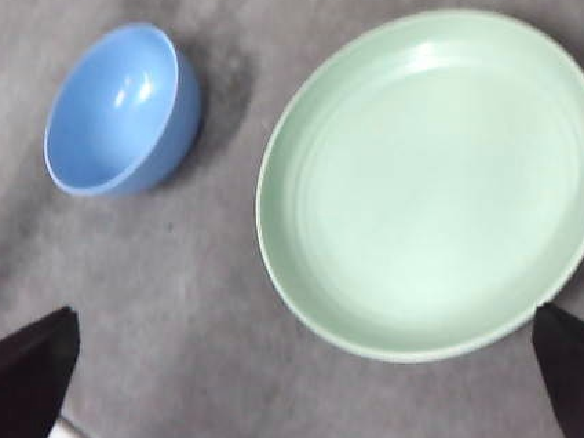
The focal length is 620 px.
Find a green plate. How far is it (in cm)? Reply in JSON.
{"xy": [437, 163], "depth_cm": 35.4}
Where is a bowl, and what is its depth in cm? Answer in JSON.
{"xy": [124, 115], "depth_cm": 51.4}
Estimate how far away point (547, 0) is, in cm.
35.5
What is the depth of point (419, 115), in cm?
36.9
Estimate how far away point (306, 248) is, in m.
0.371
